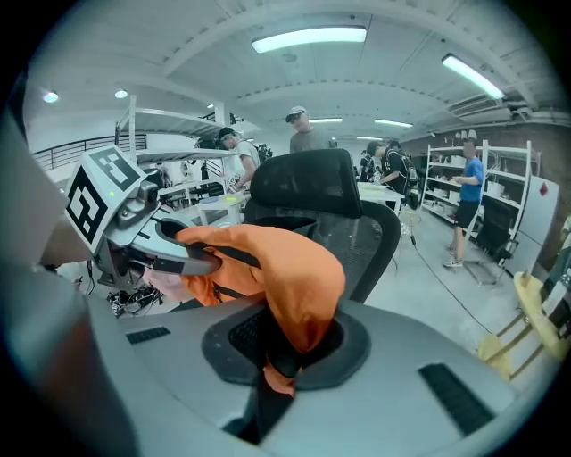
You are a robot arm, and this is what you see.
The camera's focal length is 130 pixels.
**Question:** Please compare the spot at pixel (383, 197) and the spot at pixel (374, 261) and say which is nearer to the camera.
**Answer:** the spot at pixel (374, 261)

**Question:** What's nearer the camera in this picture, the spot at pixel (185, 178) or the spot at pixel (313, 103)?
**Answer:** the spot at pixel (313, 103)

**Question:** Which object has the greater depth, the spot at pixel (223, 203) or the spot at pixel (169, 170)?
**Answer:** the spot at pixel (169, 170)

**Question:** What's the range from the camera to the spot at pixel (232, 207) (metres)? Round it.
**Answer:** 1.4 m

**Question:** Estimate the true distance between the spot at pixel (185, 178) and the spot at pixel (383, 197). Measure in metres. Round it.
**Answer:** 6.1 m

